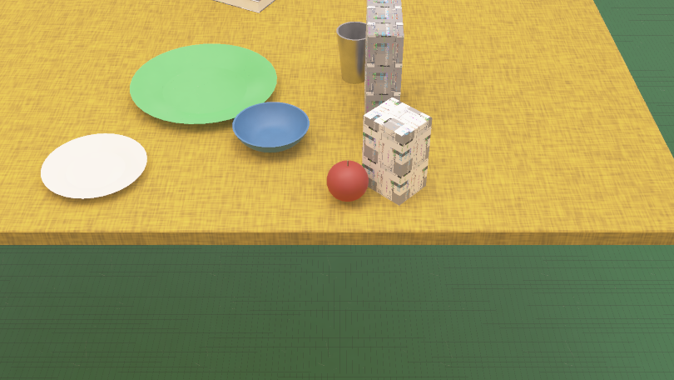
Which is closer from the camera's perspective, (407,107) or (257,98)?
(407,107)

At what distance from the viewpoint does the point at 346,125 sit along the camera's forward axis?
4.567 ft

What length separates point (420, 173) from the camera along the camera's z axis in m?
1.237

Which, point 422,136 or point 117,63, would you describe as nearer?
point 422,136

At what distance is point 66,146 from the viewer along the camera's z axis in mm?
1325

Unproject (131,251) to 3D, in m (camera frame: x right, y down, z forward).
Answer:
(-0.623, 0.186, 2.452)

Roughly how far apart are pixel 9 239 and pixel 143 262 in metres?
1.227

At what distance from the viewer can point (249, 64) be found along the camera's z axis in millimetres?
1517

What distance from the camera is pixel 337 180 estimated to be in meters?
1.204

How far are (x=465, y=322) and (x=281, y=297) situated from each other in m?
0.524

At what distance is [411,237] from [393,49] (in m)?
0.289

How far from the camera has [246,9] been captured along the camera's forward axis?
67.17 inches

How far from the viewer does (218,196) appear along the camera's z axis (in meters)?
1.251

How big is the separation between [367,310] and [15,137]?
118.4 centimetres

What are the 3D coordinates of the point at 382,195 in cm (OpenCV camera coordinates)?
(7.0, 0.8, 125.0)

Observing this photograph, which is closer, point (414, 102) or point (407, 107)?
point (407, 107)

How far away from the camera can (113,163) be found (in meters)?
1.306
